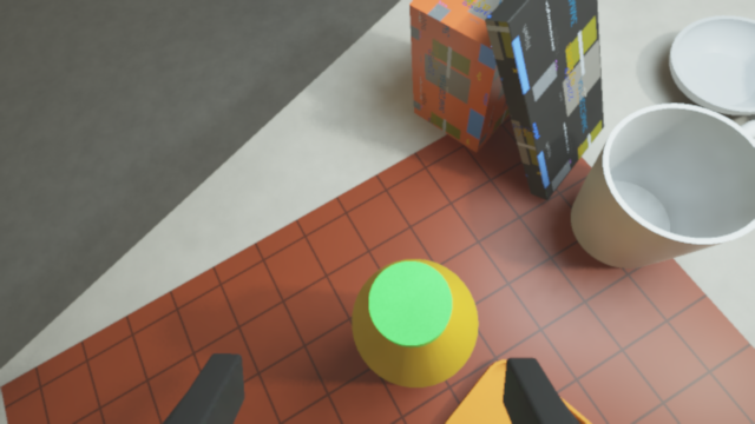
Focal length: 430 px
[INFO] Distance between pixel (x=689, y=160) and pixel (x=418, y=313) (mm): 243 millimetres
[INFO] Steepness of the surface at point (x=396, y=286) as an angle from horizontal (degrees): 0°
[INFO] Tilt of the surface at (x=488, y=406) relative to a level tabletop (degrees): 0°
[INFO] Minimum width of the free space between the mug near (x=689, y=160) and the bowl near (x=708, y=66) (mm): 43 millimetres
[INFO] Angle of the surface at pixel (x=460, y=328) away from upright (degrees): 26°
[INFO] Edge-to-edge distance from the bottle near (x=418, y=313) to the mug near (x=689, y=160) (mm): 103 millimetres
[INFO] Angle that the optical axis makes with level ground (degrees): 68°
